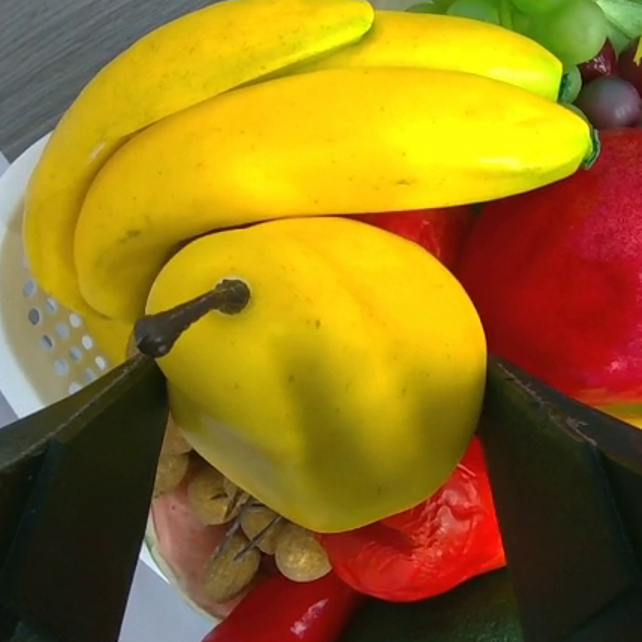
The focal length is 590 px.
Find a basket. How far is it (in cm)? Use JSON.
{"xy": [8, 304], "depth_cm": 21.5}
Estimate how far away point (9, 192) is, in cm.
19.8
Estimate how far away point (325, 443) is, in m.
0.115
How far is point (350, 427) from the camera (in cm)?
11.5
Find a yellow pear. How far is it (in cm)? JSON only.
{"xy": [337, 319], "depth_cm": 11.4}
